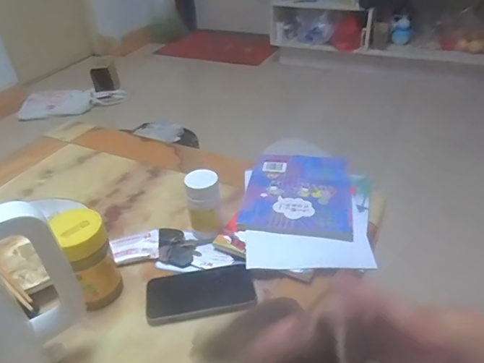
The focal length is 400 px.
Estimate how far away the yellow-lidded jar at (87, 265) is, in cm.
53.8
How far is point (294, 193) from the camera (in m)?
0.695
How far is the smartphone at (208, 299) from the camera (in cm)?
55.0
